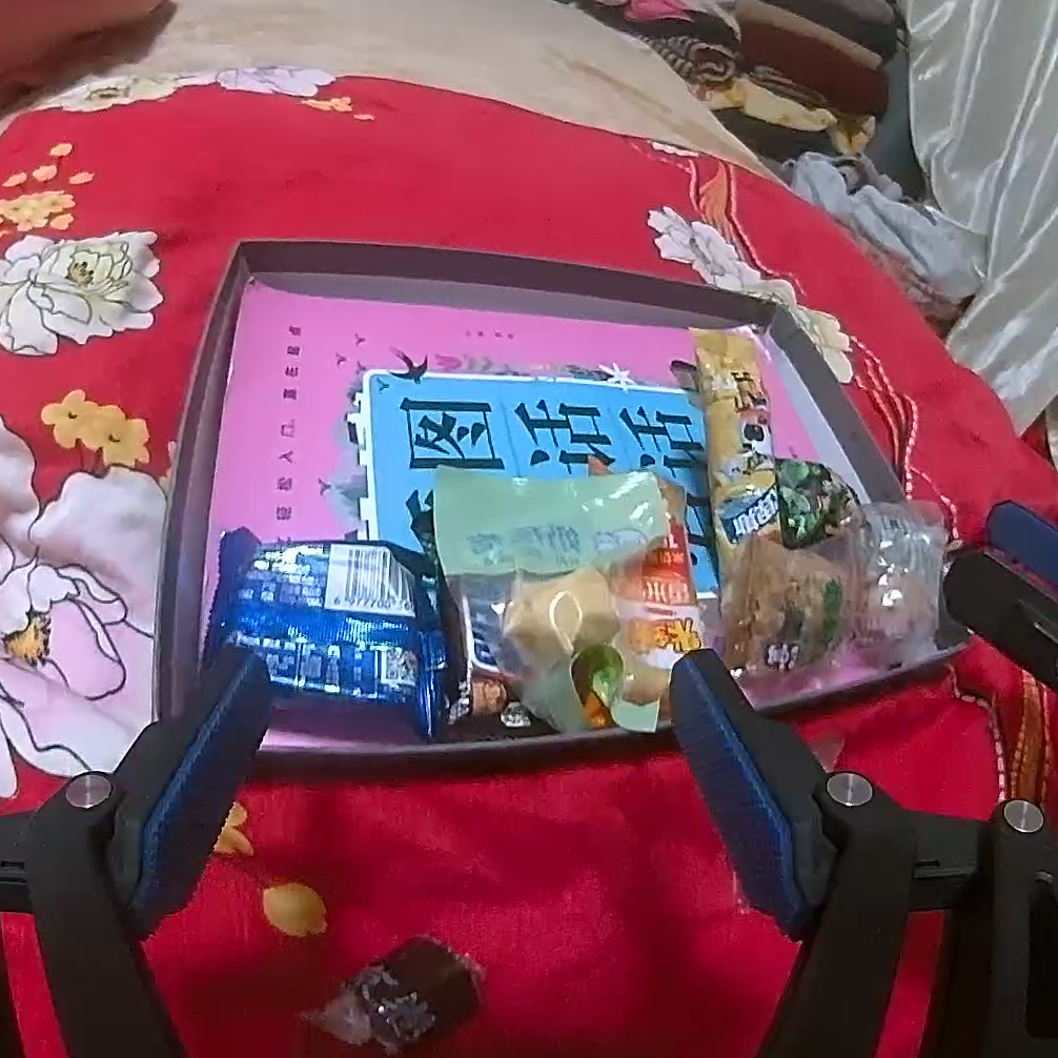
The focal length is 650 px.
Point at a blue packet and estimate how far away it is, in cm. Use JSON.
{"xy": [322, 618], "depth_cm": 17.4}
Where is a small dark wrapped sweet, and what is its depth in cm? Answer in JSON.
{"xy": [406, 997], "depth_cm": 12.1}
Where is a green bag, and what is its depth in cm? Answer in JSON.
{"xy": [543, 545], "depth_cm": 19.8}
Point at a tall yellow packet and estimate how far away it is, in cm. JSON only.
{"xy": [737, 440], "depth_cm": 23.2}
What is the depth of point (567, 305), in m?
0.33
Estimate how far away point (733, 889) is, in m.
0.17
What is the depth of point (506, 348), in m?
0.30
